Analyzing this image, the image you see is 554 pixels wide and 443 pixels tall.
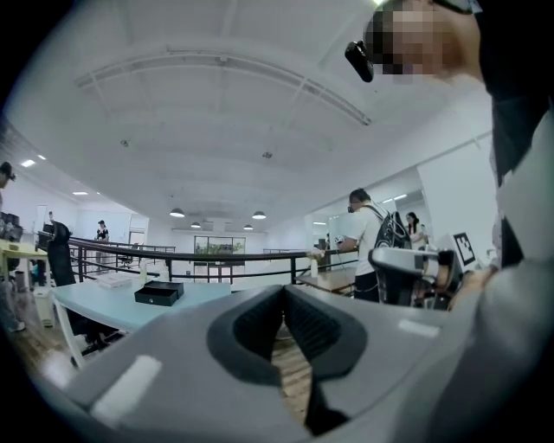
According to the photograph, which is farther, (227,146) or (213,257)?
(227,146)

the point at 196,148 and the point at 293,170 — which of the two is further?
the point at 293,170

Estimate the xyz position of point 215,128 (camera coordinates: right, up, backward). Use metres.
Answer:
(-1.489, 2.156, -2.438)

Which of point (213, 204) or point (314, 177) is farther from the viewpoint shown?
point (213, 204)

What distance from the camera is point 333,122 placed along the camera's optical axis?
239.1 cm

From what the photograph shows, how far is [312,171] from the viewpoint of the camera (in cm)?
408.7

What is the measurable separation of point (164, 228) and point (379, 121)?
355.93 inches

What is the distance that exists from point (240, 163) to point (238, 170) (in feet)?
1.402

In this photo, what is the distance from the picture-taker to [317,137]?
2.888 m

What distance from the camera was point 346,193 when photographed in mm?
3162

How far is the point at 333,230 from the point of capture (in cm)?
541.0

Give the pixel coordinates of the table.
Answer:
(87, 304)

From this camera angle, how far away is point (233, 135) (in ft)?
8.948

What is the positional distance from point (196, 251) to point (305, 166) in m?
7.152

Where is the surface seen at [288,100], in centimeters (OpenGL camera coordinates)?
(16.5, 230.6, -194.3)

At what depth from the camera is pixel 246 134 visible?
9.024 feet

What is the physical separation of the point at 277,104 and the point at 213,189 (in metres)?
4.219

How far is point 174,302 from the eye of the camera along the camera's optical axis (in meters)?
0.612
